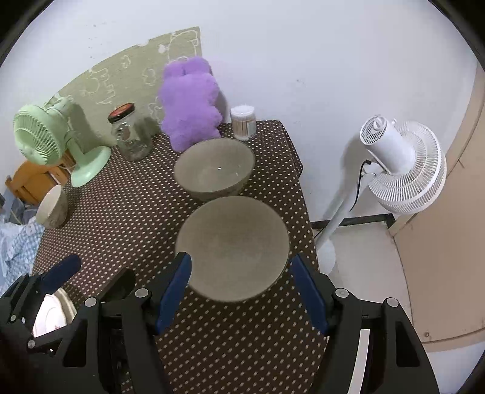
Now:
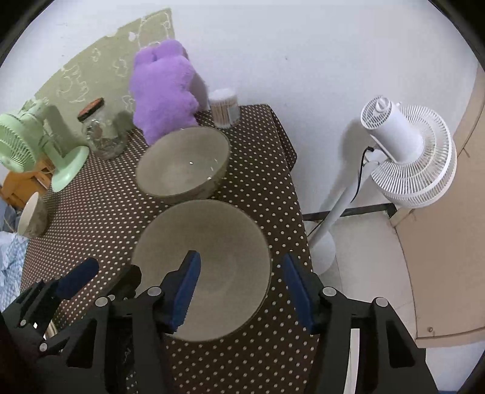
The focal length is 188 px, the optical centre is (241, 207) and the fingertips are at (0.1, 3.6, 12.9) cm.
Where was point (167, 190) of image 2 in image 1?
[203, 188]
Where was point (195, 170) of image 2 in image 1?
[223, 174]
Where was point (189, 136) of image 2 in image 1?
[219, 145]
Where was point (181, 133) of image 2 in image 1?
[212, 142]
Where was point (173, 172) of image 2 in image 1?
[205, 175]
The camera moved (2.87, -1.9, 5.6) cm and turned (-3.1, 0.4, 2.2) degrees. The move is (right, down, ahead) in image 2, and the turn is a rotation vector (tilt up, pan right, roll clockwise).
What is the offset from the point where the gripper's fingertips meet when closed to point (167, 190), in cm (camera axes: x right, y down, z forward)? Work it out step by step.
Same point in image 1: (203, 188)
Lens distortion: too large to triangulate
Estimated depth ~ 23.7 cm
Right of the camera ~ -9.9 cm
Down from the camera ~ -2.3 cm
From the fingertips = (right, down, depth) - fingertips = (-9.9, -2.3, 23.7) - (0.1, 3.6, 12.9) = (-10.0, -5.9, 10.8) cm
Would closing now pinch that exact spot? no
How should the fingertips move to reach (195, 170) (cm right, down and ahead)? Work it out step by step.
Same point in image 1: (223, 174)
Lens distortion: too large to triangulate
Estimated depth ~ 25.3 cm
Right of the camera ~ -6.4 cm
Down from the camera ~ -5.2 cm
From the fingertips = (right, down, depth) - fingertips = (-6.4, -5.2, 25.3) - (0.1, 3.6, 12.9) = (-6.5, -8.8, 12.4) cm
Would closing now pinch that exact spot? no
